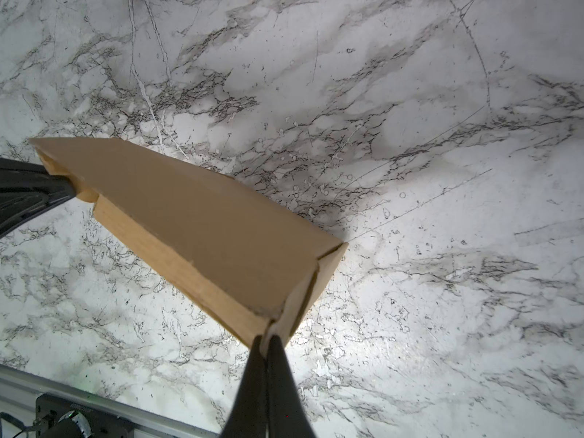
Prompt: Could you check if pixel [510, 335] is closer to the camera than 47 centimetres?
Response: yes

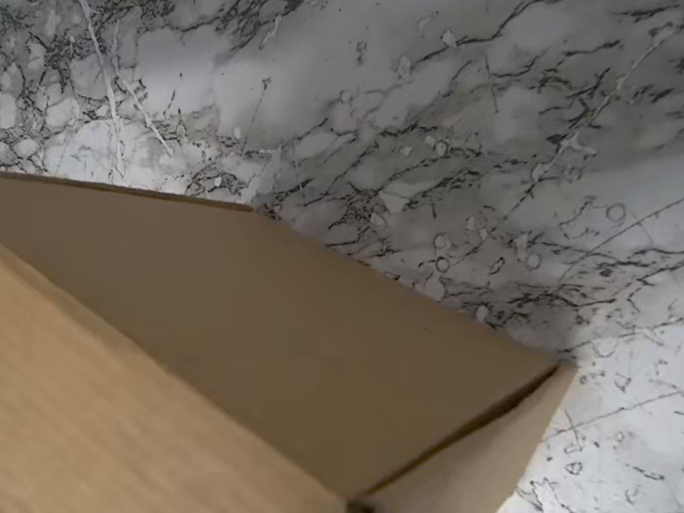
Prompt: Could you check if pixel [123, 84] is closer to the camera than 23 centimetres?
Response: no

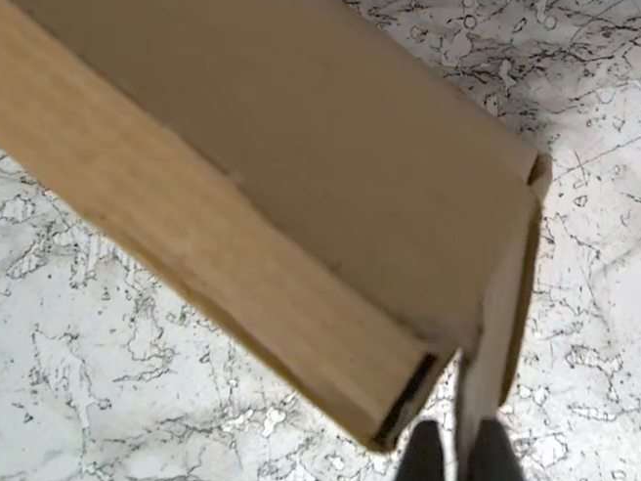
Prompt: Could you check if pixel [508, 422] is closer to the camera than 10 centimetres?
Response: no

